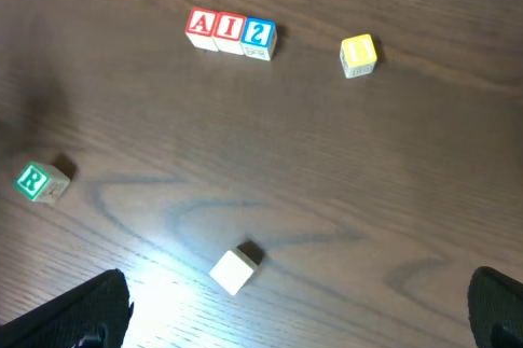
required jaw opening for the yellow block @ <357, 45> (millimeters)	29
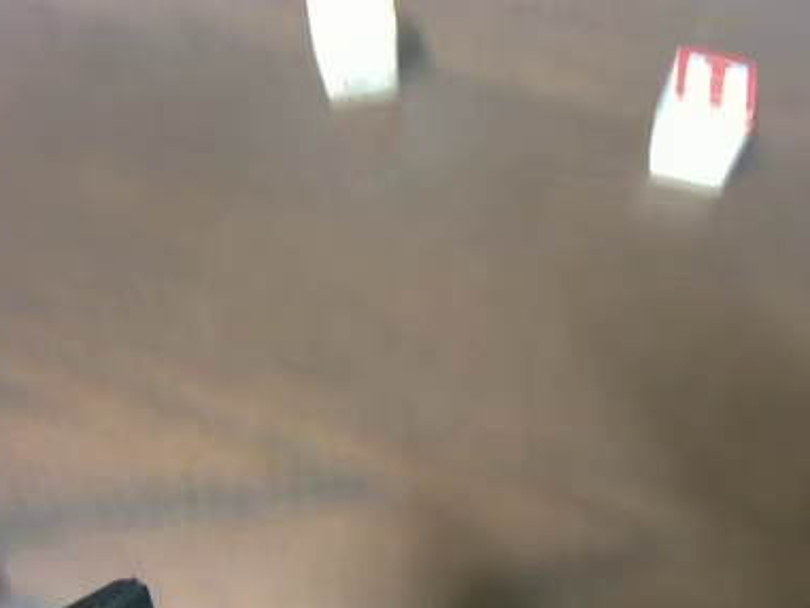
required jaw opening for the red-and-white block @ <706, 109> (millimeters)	35
